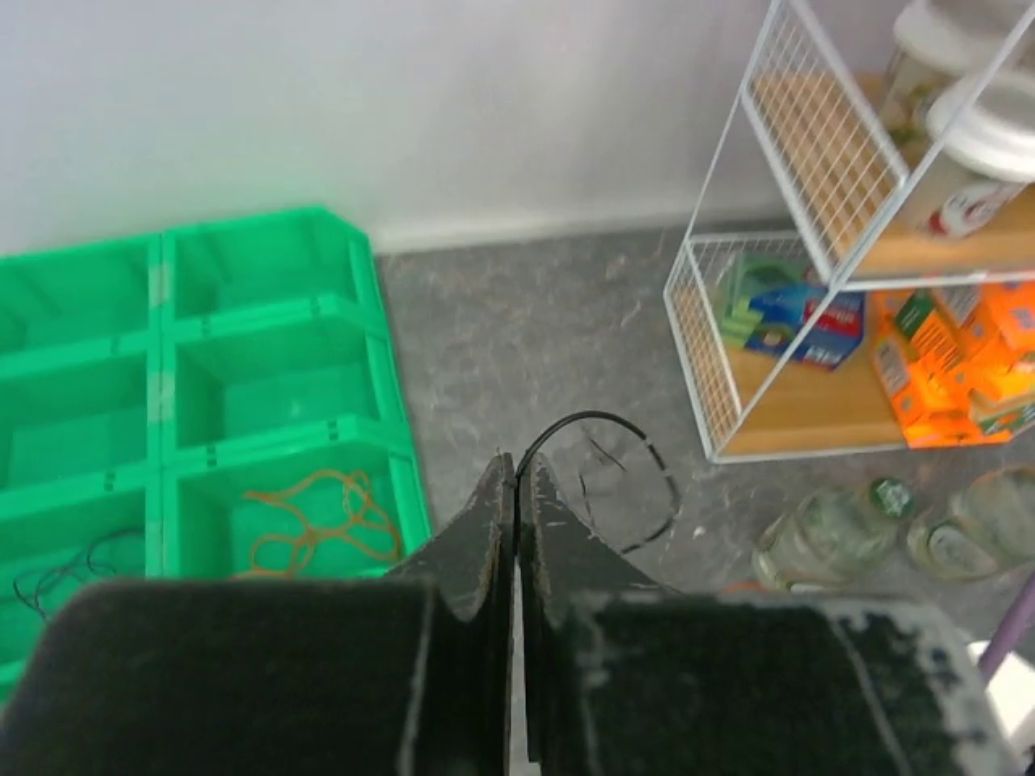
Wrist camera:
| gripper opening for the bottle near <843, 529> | 5.9 centimeters. |
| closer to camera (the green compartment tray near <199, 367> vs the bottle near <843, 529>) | The bottle. |
